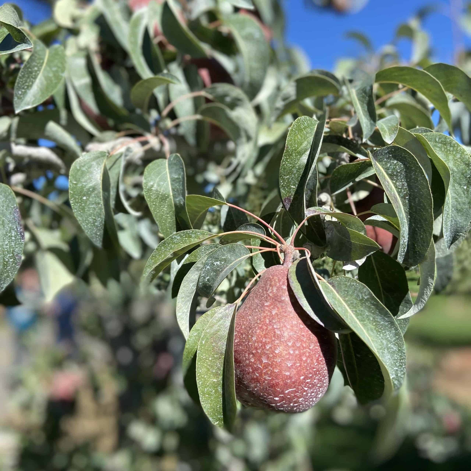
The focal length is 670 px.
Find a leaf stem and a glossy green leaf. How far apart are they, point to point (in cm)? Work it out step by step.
Leaf stem: at (260, 221), depth ≈ 46.1 cm
Glossy green leaf: at (217, 368), depth ≈ 42.7 cm
Offset in the image plane ≈ 9.9 cm
Depth offset = 46.1 − 42.7 = 3.4 cm
Straight-line distance = √(offset in the image plane² + depth offset²) = √(9.9² + 3.4²) = 10.5 cm
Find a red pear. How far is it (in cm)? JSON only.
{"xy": [281, 348], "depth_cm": 41.4}
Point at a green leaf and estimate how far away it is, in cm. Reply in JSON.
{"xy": [369, 327], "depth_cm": 40.0}
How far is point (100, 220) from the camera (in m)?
0.52
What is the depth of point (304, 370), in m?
0.42
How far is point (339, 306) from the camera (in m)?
0.40
